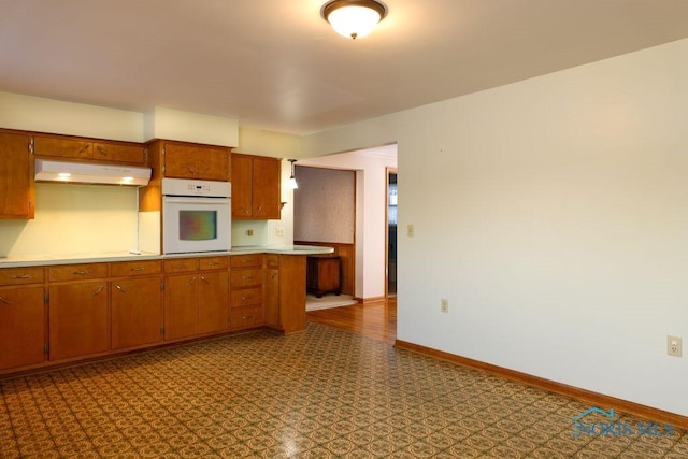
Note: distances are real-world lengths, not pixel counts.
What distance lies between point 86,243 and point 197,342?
148 cm

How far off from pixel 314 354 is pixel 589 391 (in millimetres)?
2298

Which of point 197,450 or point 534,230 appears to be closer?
point 197,450

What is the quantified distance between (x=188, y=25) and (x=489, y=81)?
2.28 meters

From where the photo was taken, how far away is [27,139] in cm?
388

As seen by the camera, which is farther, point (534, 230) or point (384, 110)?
point (384, 110)

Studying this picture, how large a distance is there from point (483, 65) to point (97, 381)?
3.81m

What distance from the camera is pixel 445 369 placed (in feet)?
12.6

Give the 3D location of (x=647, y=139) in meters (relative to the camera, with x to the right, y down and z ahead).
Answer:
(1.98, -0.59, 2.90)

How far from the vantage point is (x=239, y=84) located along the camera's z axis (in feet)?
12.0

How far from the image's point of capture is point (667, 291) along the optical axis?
9.31 ft

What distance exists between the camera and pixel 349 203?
23.6 feet

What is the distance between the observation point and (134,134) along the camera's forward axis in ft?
15.2

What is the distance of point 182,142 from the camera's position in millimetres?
4555

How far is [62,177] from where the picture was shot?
4.03 metres

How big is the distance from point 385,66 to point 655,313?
2452 mm

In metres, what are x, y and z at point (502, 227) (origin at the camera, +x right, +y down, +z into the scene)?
(1.32, -0.02, 3.70)

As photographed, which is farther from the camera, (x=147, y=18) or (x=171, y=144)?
(x=171, y=144)

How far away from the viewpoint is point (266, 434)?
8.62ft

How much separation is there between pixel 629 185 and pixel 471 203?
48.3 inches

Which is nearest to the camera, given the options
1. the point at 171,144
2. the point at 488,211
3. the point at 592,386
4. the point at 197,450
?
the point at 197,450

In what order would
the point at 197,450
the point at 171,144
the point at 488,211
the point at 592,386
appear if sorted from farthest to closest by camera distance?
the point at 171,144 > the point at 488,211 > the point at 592,386 > the point at 197,450

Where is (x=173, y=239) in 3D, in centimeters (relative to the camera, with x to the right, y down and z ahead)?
(-170, 10, 445)
